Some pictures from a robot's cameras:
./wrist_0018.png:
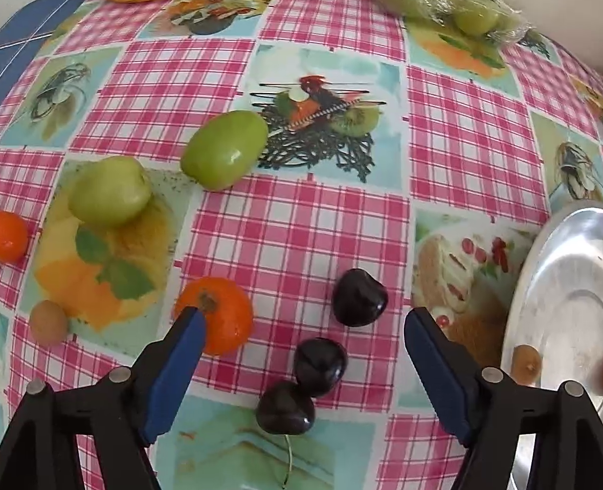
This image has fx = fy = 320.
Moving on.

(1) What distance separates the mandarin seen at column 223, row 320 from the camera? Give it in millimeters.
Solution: I'd say 128 mm.
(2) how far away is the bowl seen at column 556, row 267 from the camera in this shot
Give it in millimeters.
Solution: Estimated at 170 mm.
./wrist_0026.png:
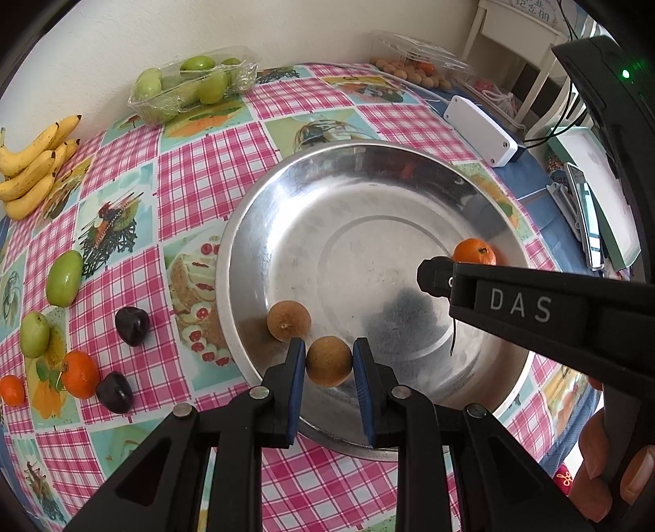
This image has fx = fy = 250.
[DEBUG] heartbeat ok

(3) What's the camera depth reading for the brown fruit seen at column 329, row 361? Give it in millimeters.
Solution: Approximately 115 mm.
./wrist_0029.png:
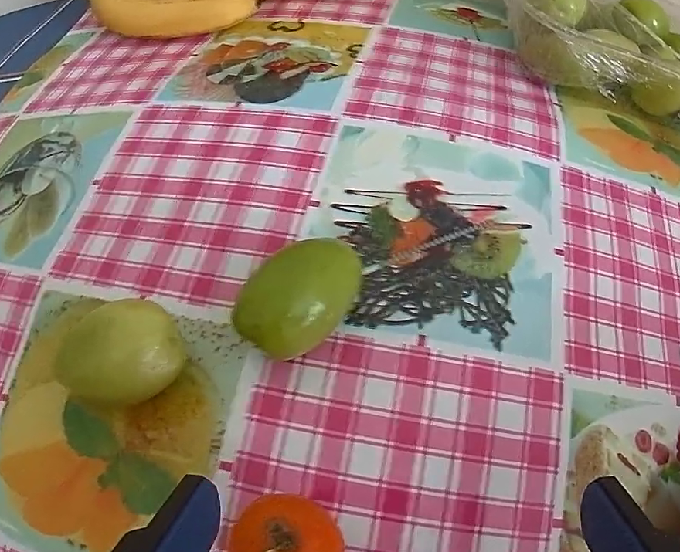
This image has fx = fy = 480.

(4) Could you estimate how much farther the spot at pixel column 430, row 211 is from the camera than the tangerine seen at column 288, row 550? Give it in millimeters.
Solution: The spot at pixel column 430, row 211 sits 104 mm further back.
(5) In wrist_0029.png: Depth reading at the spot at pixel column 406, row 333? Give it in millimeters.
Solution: Looks like 190 mm.
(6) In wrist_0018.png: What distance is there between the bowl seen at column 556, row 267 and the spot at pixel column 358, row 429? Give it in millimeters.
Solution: About 174 mm, straight-line.
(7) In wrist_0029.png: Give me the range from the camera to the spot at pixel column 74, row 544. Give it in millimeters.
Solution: About 144 mm.
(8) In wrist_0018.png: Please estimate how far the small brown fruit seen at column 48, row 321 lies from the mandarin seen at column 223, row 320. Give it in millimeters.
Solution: About 109 mm, straight-line.
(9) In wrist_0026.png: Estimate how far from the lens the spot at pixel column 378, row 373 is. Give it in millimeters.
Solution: 91 mm from the camera.
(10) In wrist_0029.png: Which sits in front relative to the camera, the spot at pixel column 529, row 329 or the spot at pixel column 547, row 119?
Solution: It looks like the spot at pixel column 529, row 329 is nearer.
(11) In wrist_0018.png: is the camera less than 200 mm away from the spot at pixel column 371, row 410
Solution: Yes
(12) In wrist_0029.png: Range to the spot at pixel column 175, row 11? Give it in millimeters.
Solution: About 302 mm.
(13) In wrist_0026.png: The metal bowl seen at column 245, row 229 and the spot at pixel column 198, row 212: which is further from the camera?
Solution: That would be the spot at pixel column 198, row 212.
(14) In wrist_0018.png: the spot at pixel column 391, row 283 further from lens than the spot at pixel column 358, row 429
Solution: Yes
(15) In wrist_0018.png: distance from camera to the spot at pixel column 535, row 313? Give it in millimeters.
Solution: About 162 mm from the camera.
